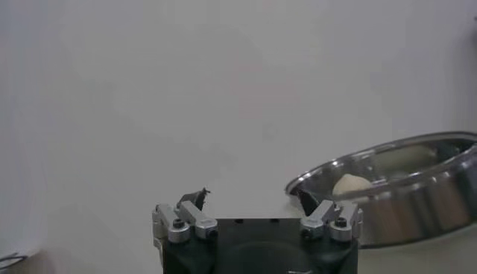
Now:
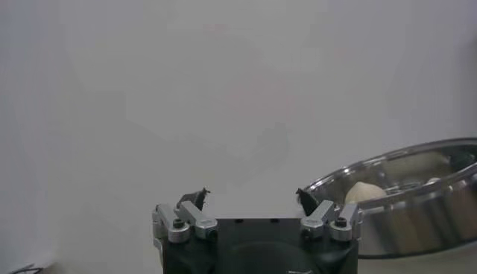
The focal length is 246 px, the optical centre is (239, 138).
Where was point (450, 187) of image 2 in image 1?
[434, 178]
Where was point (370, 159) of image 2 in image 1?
[359, 152]
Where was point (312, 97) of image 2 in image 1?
[304, 90]
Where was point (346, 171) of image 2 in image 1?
[335, 164]
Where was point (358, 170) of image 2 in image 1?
[346, 162]
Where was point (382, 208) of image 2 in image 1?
[367, 199]
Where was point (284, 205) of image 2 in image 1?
[273, 196]
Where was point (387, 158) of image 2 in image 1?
[376, 151]
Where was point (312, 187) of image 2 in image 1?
[300, 179]
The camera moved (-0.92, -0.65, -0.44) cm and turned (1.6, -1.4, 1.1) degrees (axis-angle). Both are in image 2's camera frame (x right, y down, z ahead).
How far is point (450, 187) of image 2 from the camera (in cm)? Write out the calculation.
Match in image 1: (434, 178)
Lens distortion: small
Without the rotation = (434, 178) rotated by (-1.6, 1.4, -1.1) degrees = (446, 182)
Shift in y = 182 − 187 = -5 px, too small to triangulate
Estimated depth ≈ 27.4 cm
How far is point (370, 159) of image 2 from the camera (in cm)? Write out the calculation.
Match in image 1: (359, 152)
Lens distortion: small
Without the rotation = (359, 152) rotated by (-1.6, 1.4, -1.1) degrees = (367, 157)
Shift in x = 367 − 370 = -3 px, too small to triangulate
Estimated depth ≈ 51.4 cm
